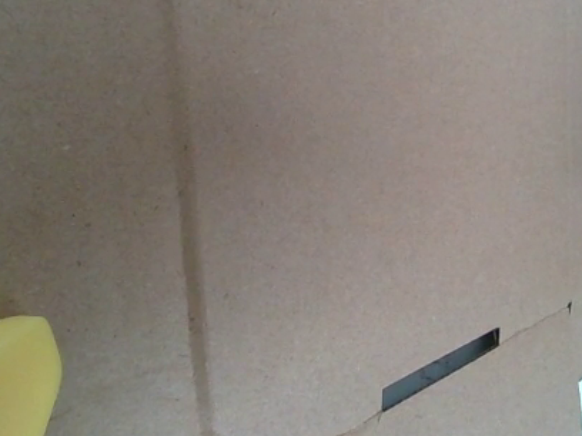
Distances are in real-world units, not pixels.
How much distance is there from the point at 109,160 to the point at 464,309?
0.127 meters

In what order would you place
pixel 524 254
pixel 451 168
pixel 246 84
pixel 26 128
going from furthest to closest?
pixel 524 254 > pixel 451 168 > pixel 246 84 > pixel 26 128

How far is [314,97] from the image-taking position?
5.34 inches

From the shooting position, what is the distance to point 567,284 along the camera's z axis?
238 millimetres

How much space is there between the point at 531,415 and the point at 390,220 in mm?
122

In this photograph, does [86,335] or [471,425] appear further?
[471,425]

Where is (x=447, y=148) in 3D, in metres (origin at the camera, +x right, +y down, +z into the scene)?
(0.049, -0.022, 0.171)

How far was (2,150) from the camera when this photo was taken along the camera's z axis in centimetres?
9.5

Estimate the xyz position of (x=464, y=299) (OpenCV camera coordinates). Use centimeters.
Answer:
(5.8, 2.7, 18.4)

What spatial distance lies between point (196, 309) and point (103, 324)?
0.019 m

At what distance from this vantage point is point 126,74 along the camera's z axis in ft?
0.349

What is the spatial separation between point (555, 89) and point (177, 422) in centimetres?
18.7

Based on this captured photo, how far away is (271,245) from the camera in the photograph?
13.2 cm

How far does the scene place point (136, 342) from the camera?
0.369 feet

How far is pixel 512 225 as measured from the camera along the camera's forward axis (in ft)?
0.659

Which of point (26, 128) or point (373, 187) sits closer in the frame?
point (26, 128)

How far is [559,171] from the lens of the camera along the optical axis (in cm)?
22.4

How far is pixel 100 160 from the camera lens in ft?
0.345

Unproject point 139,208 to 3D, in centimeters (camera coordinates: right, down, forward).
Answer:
(-2.9, -0.2, 11.0)

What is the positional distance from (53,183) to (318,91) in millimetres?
66

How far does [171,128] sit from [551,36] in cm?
16.8

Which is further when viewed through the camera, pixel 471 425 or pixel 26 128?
pixel 471 425

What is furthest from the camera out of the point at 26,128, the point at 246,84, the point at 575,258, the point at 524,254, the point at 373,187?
the point at 575,258
